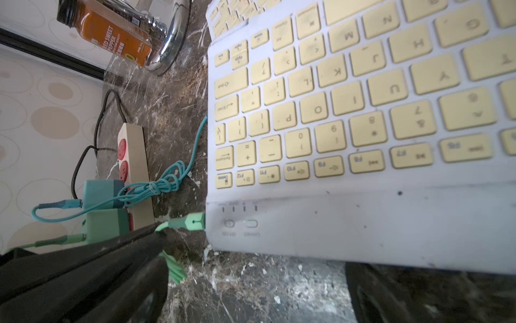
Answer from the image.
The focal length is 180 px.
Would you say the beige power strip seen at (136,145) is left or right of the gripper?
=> Left.
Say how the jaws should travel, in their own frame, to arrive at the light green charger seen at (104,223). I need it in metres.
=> Left: 0.203 m; down: 0.088 m; forward: 0.113 m.
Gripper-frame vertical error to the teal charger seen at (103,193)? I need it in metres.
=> Down: 0.067 m.
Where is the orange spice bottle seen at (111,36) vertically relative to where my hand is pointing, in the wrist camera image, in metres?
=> Up: 0.122 m.
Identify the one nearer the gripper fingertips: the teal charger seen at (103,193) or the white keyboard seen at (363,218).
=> The white keyboard.
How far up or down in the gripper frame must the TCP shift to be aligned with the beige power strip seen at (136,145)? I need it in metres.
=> Down: 0.035 m.
